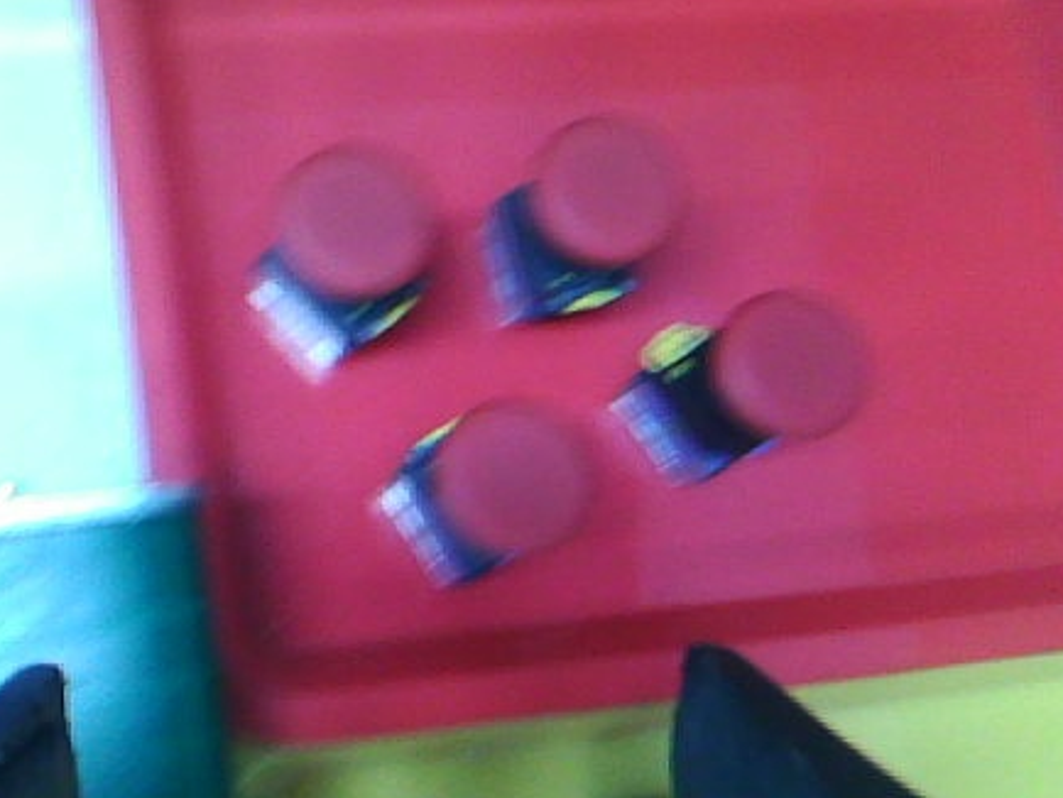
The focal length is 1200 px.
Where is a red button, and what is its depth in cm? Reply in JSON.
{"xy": [358, 221], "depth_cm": 28.8}
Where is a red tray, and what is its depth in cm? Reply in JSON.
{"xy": [897, 69], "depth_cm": 40.9}
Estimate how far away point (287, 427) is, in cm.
35.5
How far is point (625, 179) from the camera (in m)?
0.299
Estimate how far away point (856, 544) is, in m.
0.375
